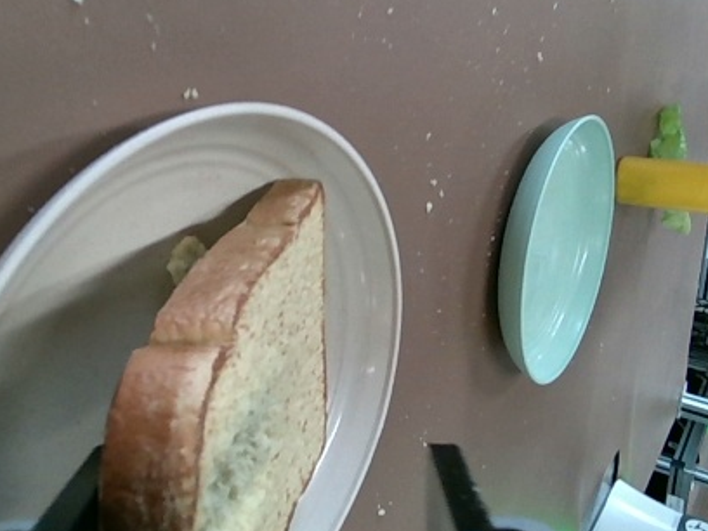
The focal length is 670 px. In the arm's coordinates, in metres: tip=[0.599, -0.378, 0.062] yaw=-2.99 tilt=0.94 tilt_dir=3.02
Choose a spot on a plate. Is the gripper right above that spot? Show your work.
Plate: pixel (70, 297)
Where the gripper would land: (250, 456)
Offset right in the picture ≈ -0.010 m
Offset up in the picture ≈ 0.033 m
Picture right, in the arm's axes = (cos(yaw), sin(yaw)) = (cos(-2.99), sin(-2.99)) = (-0.989, -0.151)
Picture up, in the arm's axes = (-sin(yaw), cos(yaw)) = (0.151, -0.989)
Move = offset right * picture right + offset up * picture up = -0.010 * (-0.989, -0.151) + 0.033 * (0.151, -0.989) = (0.015, -0.031) m
Goal = tip + move = (0.599, -0.378) + (0.015, -0.031) = (0.614, -0.409) m
Distance to move = sqrt(0.015^2 + (-0.031)^2) = 0.034 m
Lined up (within 0.02 m)? 0.034 >= 0.02, so no
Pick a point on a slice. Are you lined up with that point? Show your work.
Slice: pixel (217, 419)
Where the gripper would land: (250, 456)
Offset right in the picture ≈ -0.018 m
Offset up in the picture ≈ 0.024 m
Picture right, in the arm's axes = (cos(yaw), sin(yaw)) = (cos(-2.99), sin(-2.99)) = (-0.989, -0.151)
Picture up, in the arm's axes = (-sin(yaw), cos(yaw)) = (0.151, -0.989)
Move = offset right * picture right + offset up * picture up = -0.018 * (-0.989, -0.151) + 0.024 * (0.151, -0.989) = (0.021, -0.021) m
Goal = tip + move = (0.599, -0.378) + (0.021, -0.021) = (0.620, -0.399) m
Distance to move = sqrt(0.021^2 + (-0.021)^2) = 0.030 m
Lined up (within 0.02 m)? 0.030 >= 0.02, so no
